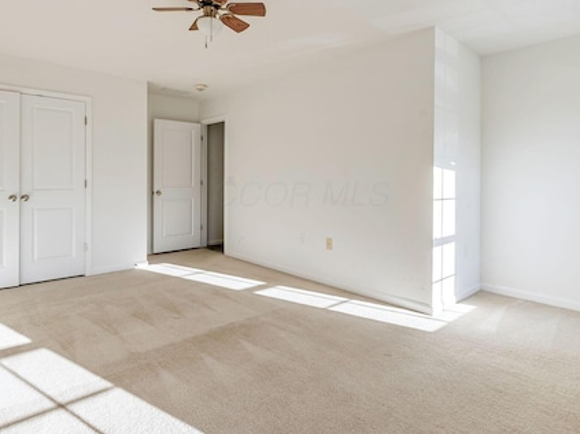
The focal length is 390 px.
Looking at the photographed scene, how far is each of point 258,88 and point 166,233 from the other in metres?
2.75

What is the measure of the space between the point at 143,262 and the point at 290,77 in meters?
3.11

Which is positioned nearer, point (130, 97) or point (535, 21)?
point (535, 21)

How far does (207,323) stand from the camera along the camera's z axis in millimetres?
3278

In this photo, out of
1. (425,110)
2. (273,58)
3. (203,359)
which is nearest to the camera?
(203,359)

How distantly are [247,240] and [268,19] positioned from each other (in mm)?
3253

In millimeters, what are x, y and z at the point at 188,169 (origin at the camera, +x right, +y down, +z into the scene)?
(-1672, -809, 6504)

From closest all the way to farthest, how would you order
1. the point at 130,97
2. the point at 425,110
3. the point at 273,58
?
the point at 425,110
the point at 273,58
the point at 130,97

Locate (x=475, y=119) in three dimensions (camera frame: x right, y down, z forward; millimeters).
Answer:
(1943, -1027, 4003)

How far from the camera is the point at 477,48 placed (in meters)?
3.80

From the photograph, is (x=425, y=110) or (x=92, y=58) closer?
(x=425, y=110)

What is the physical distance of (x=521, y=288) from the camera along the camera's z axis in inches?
155

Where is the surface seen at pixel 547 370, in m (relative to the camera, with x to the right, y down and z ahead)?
(1.62, 0.96, 2.48)

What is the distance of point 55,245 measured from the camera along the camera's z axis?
4.69 meters

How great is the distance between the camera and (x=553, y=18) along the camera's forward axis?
10.1ft

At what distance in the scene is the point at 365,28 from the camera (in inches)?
130

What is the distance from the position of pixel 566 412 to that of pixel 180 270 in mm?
4229

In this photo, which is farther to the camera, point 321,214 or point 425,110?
point 321,214

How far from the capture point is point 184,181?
21.2 feet

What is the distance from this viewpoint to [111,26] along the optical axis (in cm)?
337

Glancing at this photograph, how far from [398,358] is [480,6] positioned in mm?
2660

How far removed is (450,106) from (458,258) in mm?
1467

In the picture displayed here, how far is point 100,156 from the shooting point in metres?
4.90
